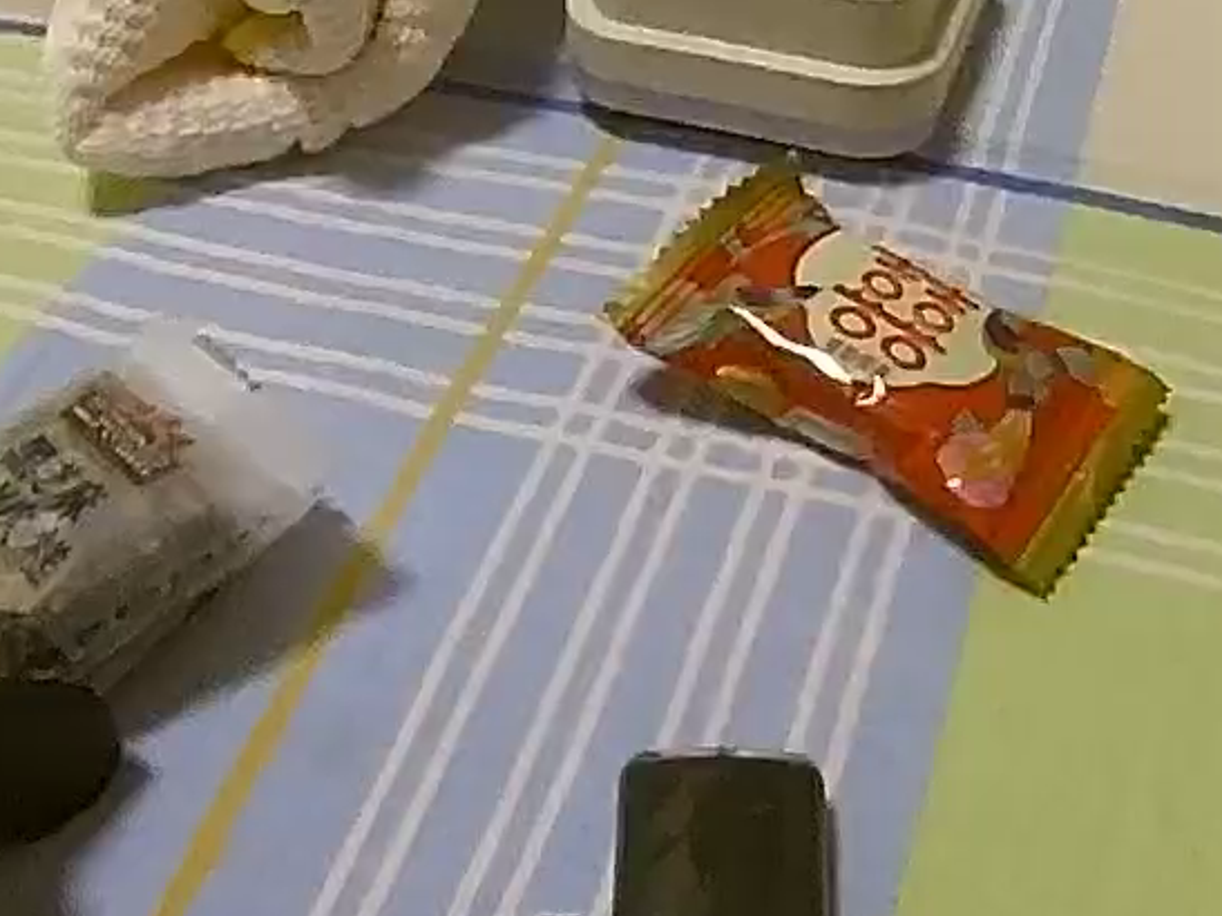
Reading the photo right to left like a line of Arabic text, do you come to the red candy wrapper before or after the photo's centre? Before.
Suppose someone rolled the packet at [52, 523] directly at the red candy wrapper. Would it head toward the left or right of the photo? Right.
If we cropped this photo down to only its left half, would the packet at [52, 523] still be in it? Yes.
